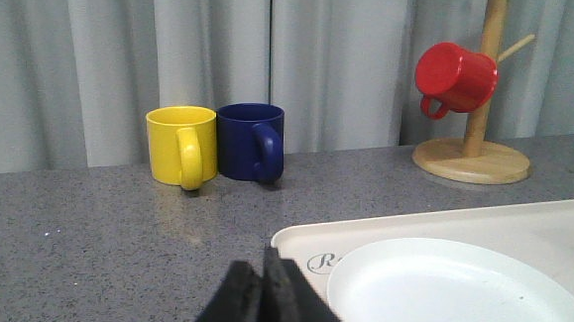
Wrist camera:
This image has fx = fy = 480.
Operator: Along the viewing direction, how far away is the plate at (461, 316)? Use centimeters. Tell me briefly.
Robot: The plate at (461, 316) appears at a camera distance of 37.9 centimeters.
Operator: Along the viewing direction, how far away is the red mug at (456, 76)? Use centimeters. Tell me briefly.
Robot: The red mug at (456, 76) appears at a camera distance of 55.2 centimeters.
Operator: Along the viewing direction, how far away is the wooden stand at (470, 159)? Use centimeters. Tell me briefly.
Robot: The wooden stand at (470, 159) appears at a camera distance of 66.1 centimeters.
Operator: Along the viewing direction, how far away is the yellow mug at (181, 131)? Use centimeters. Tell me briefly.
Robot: The yellow mug at (181, 131) appears at a camera distance of 57.9 centimeters.
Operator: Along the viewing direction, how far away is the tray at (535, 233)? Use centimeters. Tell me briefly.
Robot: The tray at (535, 233) appears at a camera distance of 49.5 centimeters.
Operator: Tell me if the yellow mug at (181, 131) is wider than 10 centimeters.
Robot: Nope
